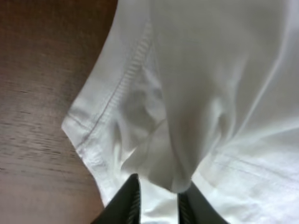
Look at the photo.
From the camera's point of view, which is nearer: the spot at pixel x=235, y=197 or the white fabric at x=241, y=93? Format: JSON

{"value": "white fabric at x=241, y=93"}

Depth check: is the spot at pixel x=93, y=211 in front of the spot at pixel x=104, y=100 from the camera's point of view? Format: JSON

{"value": false}

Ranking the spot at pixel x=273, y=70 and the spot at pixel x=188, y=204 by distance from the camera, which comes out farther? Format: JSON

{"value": "spot at pixel x=273, y=70"}

